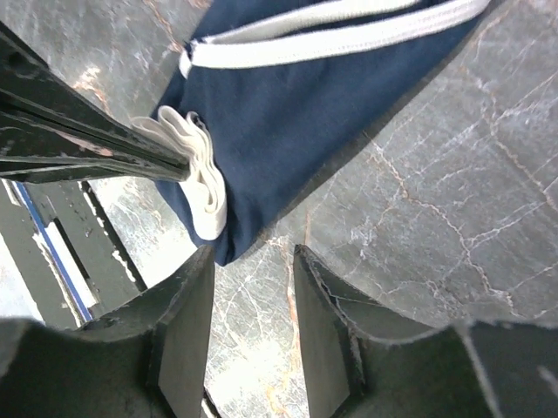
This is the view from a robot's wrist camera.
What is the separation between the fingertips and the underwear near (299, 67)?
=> 7.4 centimeters
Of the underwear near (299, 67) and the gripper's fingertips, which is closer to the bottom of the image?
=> the gripper's fingertips
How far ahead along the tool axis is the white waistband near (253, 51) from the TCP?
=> 6.0 centimeters
